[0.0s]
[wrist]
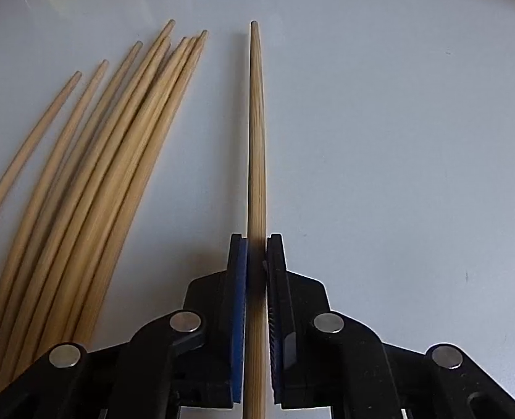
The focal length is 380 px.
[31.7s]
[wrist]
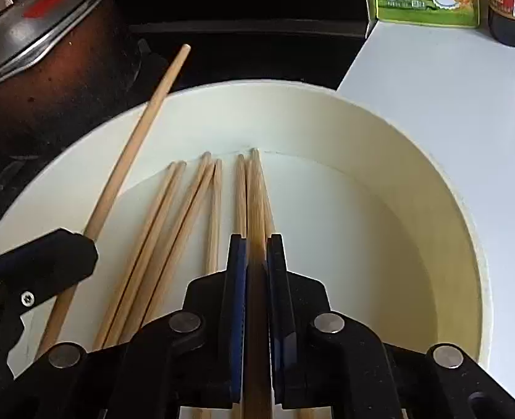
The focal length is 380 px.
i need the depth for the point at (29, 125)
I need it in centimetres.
~26.9 centimetres.
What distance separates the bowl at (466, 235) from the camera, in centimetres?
~13.8 centimetres.
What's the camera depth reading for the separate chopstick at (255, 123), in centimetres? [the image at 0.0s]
~16.5 centimetres.
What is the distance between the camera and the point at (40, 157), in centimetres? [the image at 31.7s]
~30.4 centimetres.
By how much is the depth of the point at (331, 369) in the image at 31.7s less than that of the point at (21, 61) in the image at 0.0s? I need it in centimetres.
16.4 centimetres.
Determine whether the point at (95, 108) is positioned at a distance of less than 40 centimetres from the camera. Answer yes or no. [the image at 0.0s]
Yes.
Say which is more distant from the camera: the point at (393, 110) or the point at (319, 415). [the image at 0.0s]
The point at (393, 110).
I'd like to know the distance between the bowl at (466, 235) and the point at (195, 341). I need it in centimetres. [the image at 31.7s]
~11.6 centimetres.
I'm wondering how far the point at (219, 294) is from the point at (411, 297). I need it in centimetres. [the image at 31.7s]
~13.1 centimetres.
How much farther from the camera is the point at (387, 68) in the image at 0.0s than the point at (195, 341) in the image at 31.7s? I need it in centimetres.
10.8 centimetres.
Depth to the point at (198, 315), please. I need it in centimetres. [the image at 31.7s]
~8.4 centimetres.
